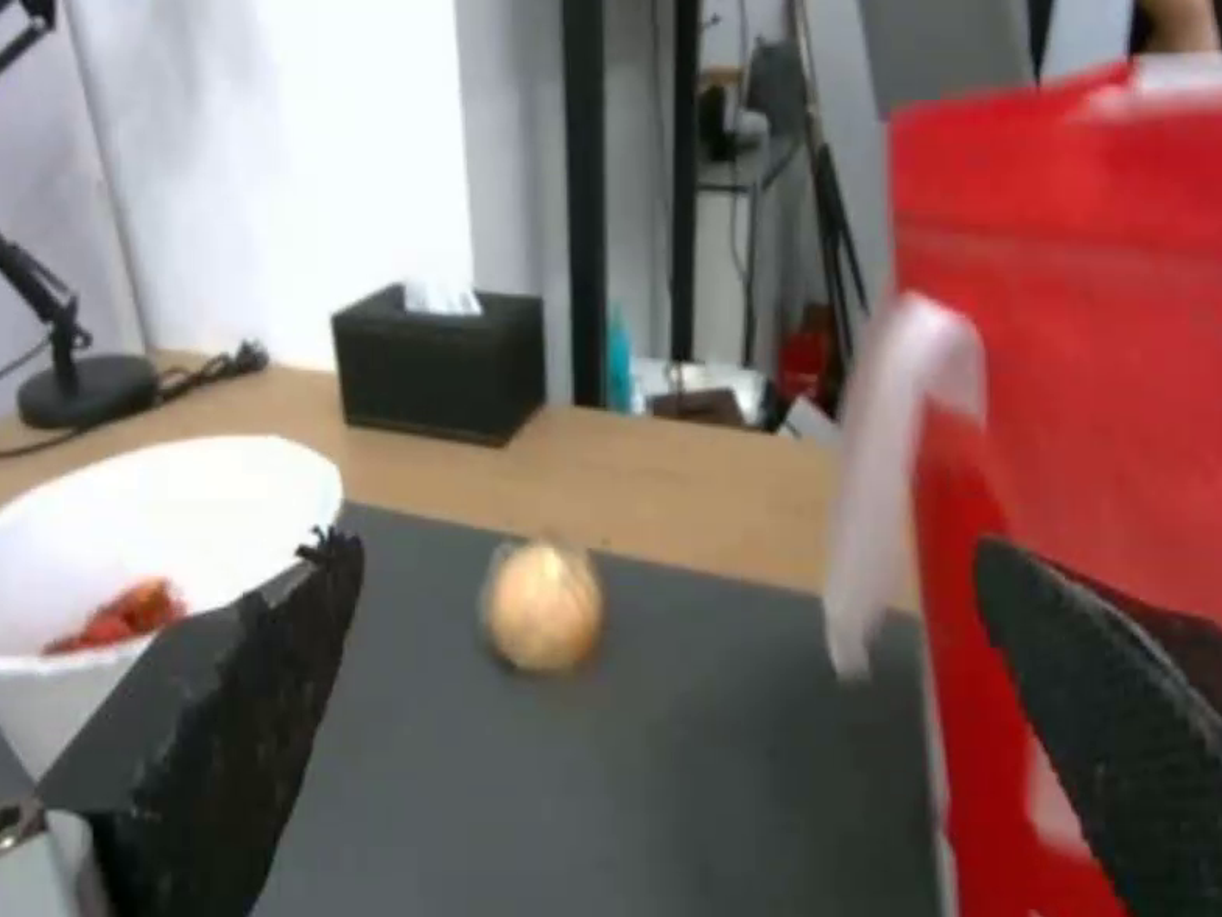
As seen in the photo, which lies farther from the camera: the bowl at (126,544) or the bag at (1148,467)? the bowl
